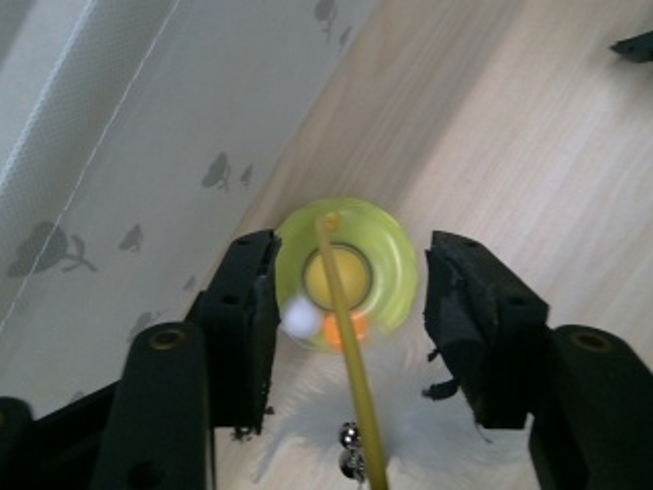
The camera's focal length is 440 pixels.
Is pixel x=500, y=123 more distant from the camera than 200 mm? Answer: yes
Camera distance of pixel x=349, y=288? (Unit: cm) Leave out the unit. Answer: 23.8
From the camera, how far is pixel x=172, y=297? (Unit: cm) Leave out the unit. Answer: 25.1
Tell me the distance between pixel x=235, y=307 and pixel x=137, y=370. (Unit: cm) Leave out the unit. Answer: 1.9
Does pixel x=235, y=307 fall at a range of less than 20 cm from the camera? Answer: yes
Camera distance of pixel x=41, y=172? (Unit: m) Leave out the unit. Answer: 0.109
